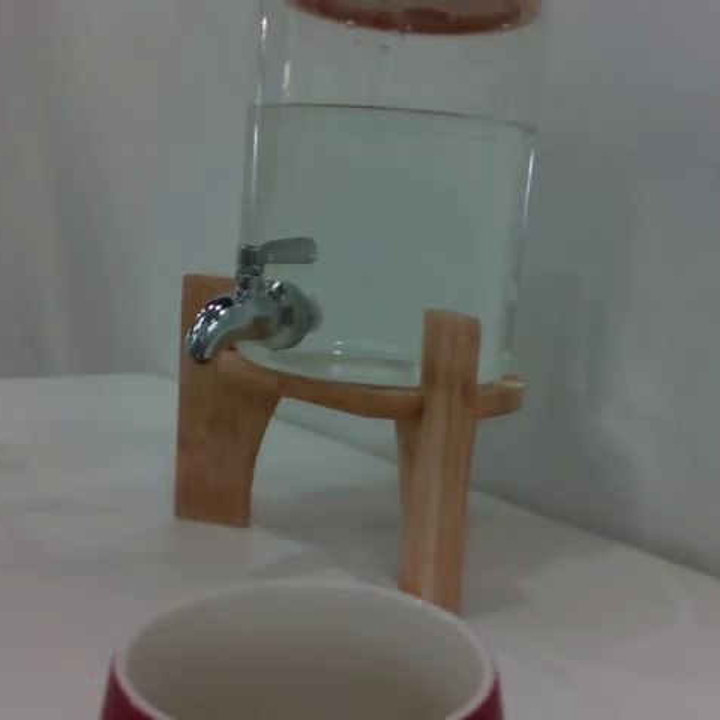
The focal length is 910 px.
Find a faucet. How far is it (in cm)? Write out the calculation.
Location: (252, 308)
Edge pixels: (243, 246), (258, 341)
Apparent span = sqrt((258 - 243)^2 + (341 - 246)^2) = 96 px
Actual span: about 4.5 cm
Depth = focal length * actual span / apparent span = 910 * 4.5 / 96 = 42.7 cm
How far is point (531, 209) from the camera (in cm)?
59.6
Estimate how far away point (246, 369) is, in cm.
47.2
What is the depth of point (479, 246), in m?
0.435
